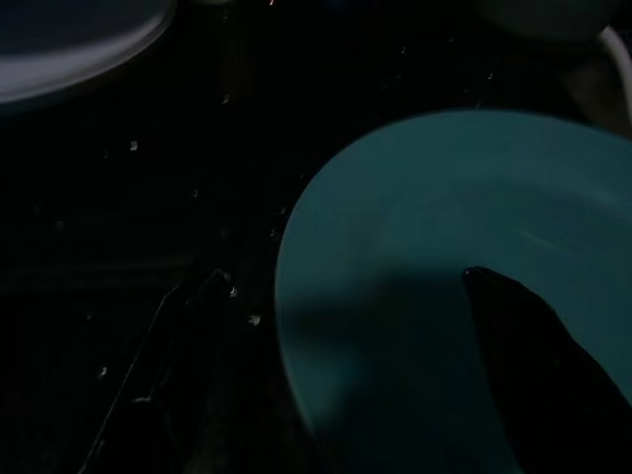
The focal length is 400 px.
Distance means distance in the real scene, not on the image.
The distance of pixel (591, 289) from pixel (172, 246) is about 18.9 cm.
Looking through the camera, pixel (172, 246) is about 18.7 cm away.
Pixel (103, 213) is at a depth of 19.8 cm.
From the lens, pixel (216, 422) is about 13.6 cm away.
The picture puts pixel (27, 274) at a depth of 17.3 cm.
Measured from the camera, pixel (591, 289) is 17.4 cm away.
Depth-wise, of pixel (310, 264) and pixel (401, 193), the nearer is pixel (310, 264).
